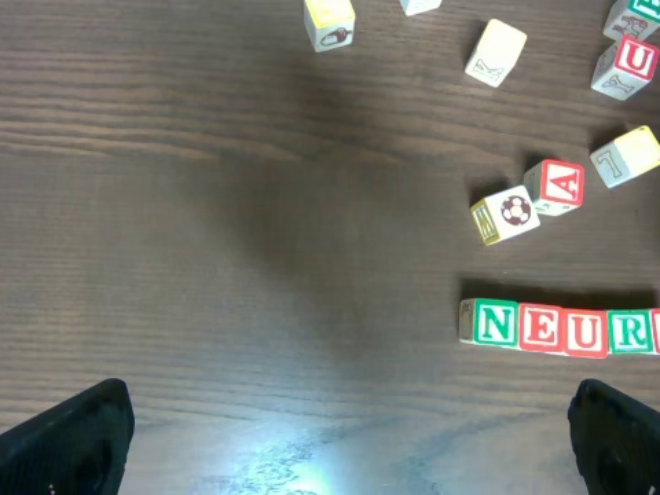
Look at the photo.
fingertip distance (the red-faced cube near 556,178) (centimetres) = 26.7
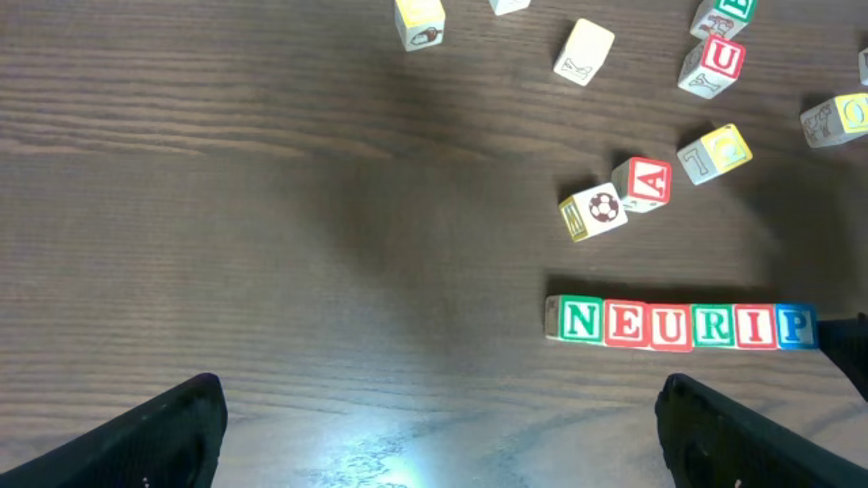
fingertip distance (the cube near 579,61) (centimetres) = 30.4
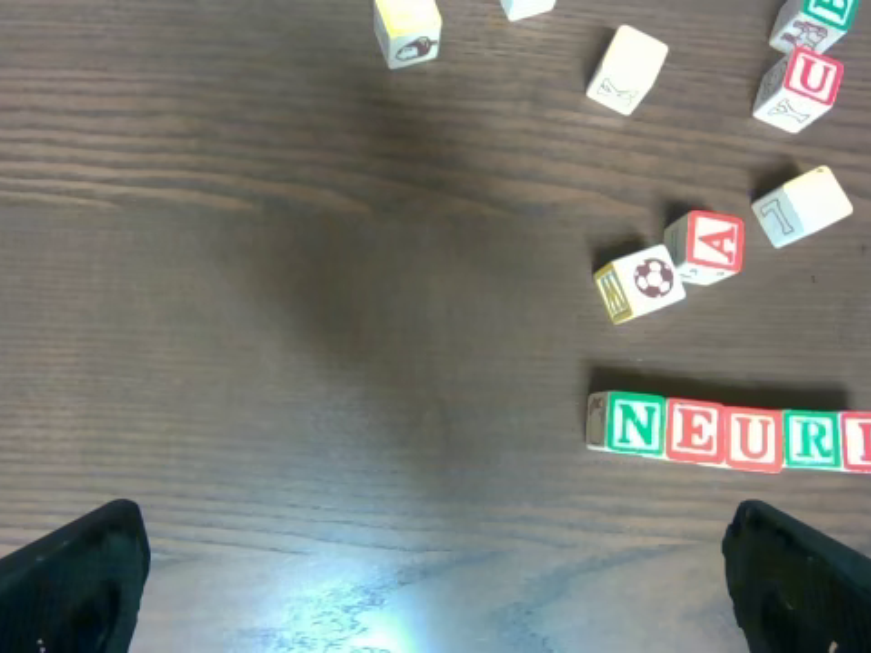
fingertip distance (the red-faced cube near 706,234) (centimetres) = 26.8
